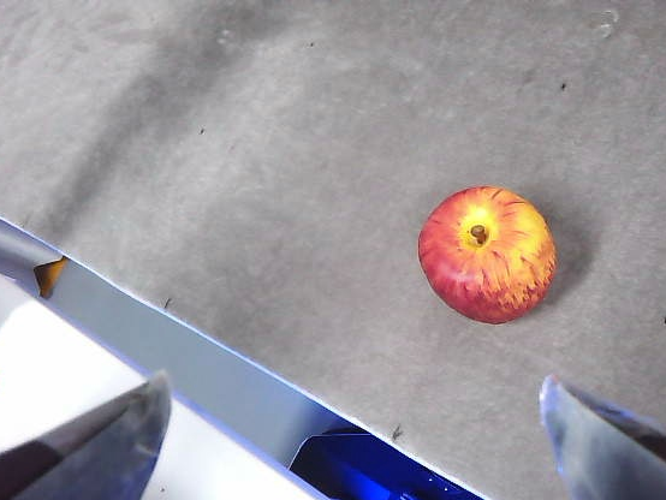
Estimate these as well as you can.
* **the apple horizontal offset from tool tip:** right 0.065 meters
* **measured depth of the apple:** 0.278 meters
